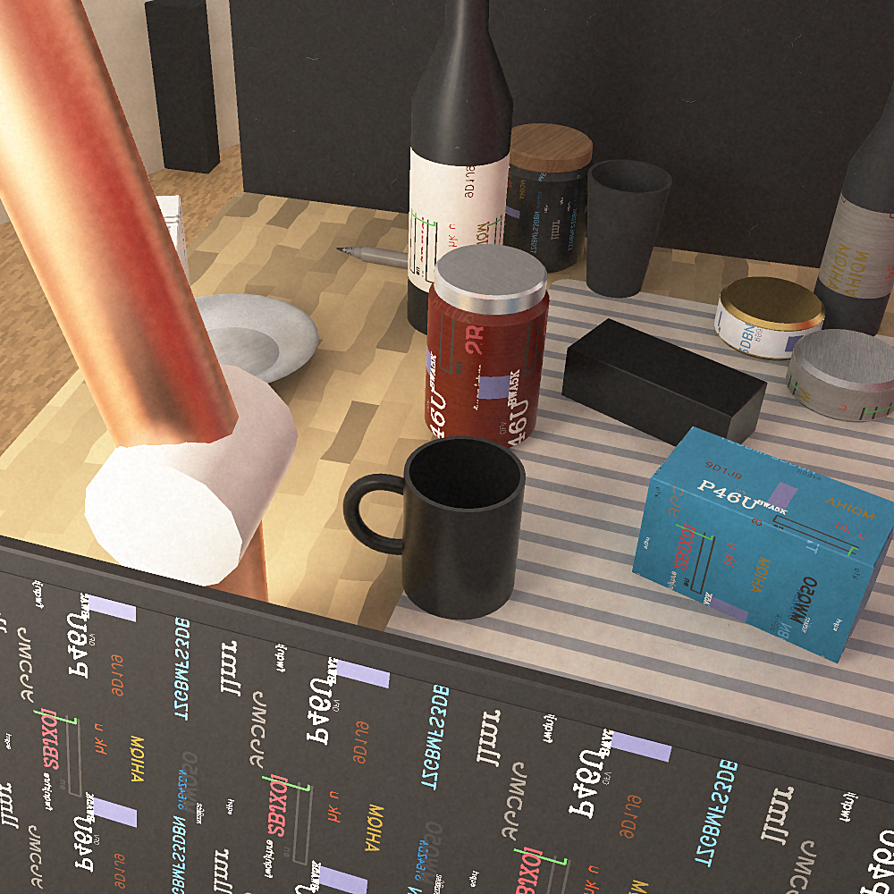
Q1. Looking at this photo, what's the depth of the can @ x=767, y=316 (mm)?
A1. 875

Q2. Depth to the mug @ x=446, y=540, please. Use mm.
A2. 610

Q3. How far back from the lens is the jar @ x=485, y=343 (mm)?
A3. 714

Q4. dist the jar @ x=485, y=343 to the can @ x=767, y=316 (mm)?
A4. 283

Q5. Is the surface at x=880, y=359 at less than 300 millimetres from the camera? Write 1 for yes and 0 for no.
A5. 0

